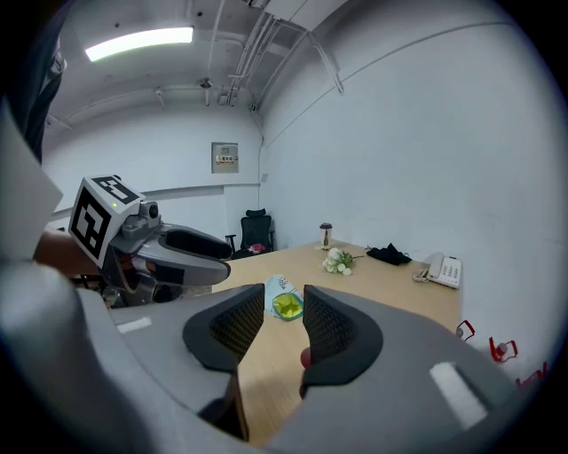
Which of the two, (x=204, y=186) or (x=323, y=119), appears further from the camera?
(x=204, y=186)

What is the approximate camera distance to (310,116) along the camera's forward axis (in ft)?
4.072

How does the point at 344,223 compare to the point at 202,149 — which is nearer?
the point at 344,223

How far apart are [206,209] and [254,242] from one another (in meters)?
1.105

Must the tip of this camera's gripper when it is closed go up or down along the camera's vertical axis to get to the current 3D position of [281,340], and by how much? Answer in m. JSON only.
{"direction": "down", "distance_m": 0.269}

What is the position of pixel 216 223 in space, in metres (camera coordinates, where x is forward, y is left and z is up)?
(2.390, 1.258, -0.033)

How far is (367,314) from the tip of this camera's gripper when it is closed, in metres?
0.072

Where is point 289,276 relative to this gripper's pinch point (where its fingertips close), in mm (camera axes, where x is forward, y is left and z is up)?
(531, -39, -221)

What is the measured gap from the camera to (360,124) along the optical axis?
79.2 centimetres

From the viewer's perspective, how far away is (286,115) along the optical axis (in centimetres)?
163.6

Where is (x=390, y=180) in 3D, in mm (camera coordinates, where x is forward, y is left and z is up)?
(697, -683, 259)

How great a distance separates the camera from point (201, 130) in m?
1.953

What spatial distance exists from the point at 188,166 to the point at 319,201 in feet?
7.427

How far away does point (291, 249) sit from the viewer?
1.017 metres

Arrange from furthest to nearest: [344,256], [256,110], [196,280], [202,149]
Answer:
1. [256,110]
2. [202,149]
3. [344,256]
4. [196,280]

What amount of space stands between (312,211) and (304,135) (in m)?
0.884

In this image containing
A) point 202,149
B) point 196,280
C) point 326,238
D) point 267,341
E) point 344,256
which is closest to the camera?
point 196,280

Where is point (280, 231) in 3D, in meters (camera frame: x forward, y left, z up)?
(2.211, 0.056, -0.176)

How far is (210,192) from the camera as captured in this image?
2.278 metres

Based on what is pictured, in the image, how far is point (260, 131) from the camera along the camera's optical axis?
2.469 metres

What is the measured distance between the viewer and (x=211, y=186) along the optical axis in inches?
89.33

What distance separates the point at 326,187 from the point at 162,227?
1257 mm

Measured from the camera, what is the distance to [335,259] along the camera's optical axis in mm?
627

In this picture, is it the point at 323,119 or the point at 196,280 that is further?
the point at 323,119

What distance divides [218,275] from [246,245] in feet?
7.030

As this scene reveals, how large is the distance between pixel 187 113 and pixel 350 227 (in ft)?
10.525

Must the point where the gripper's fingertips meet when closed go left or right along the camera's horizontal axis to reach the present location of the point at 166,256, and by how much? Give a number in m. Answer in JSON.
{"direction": "left", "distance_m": 0.106}
